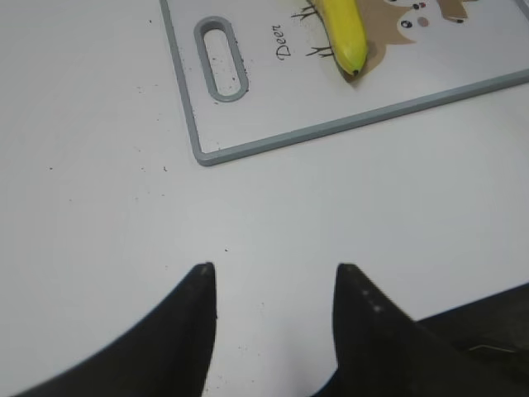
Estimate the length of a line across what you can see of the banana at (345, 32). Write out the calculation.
True size ≈ 3.3 cm
Endpoints: (329, 39), (363, 25)
Size in pixels = √((363 − 329)² + (39 − 25)²) = 37 px
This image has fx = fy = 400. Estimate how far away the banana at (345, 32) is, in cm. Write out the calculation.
Distance = focal length × true size ÷ size in pixels = 400 × 3.3 ÷ 37 = 35.7 cm
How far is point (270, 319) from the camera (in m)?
0.312
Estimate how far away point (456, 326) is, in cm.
30.5
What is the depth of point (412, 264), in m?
0.323
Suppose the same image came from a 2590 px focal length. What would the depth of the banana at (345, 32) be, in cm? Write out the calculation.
Distance = focal length × true size ÷ size in pixels = 2590 × 3.3 ÷ 37 = 231.0 cm
